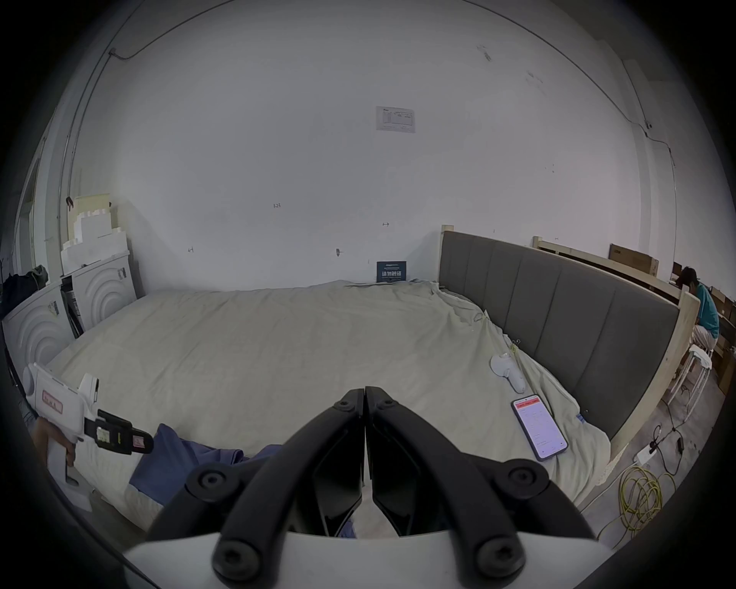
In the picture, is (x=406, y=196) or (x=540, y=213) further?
(x=540, y=213)

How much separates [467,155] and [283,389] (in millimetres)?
1476

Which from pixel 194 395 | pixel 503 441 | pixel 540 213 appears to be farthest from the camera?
pixel 540 213

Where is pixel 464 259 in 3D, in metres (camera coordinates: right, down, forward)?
(0.424, -0.156, 0.893)

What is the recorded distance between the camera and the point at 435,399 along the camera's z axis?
1.399 ft

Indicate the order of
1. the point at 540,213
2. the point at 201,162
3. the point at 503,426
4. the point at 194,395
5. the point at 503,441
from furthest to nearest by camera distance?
the point at 540,213, the point at 201,162, the point at 194,395, the point at 503,426, the point at 503,441

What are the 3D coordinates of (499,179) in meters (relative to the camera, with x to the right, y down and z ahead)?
(0.856, -0.756, 1.130)

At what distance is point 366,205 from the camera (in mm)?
1137

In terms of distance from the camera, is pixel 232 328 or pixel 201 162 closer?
pixel 232 328

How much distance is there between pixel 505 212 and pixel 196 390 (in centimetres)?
176.4

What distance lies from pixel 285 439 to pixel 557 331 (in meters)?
0.65

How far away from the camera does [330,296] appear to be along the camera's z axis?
39.78 inches

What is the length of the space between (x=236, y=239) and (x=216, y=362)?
0.87 metres

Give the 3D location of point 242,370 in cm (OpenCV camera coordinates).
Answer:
(-33.5, 20.0, 49.6)

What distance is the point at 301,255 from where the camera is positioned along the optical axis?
3.898 ft

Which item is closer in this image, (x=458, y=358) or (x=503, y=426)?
(x=503, y=426)

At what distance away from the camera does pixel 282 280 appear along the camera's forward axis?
122.1 cm

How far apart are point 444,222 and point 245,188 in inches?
46.73

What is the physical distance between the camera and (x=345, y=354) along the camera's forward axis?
583 millimetres

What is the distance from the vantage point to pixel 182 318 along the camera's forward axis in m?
0.73

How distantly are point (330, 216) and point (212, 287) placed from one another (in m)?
0.89

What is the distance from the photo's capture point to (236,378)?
1.524 feet

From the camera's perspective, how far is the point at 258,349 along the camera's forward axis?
58.9 cm
